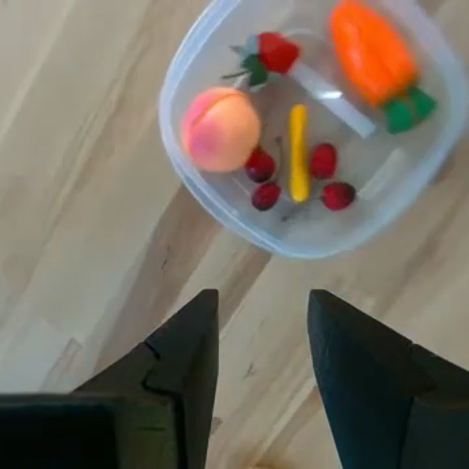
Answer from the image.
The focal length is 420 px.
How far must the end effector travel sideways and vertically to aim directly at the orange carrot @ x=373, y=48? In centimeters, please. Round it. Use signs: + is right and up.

7, 8

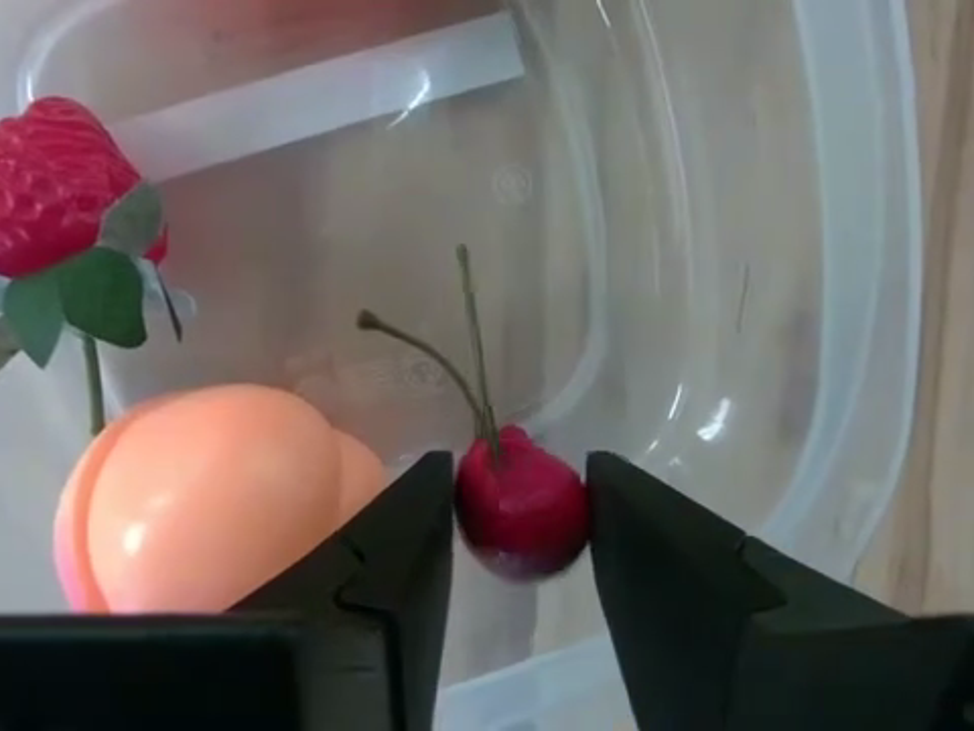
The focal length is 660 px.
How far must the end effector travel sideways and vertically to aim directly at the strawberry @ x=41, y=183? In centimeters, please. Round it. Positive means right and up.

-7, 5

